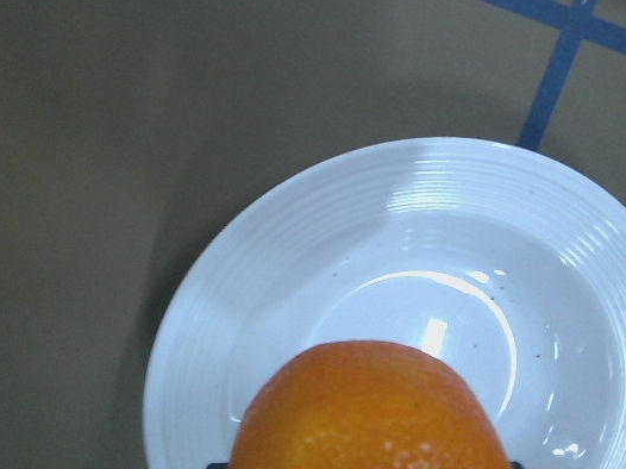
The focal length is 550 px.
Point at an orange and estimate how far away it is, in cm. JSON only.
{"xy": [358, 404], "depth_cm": 13.3}
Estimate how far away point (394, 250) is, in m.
0.225
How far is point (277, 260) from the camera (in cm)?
20.7
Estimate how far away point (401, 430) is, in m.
0.129
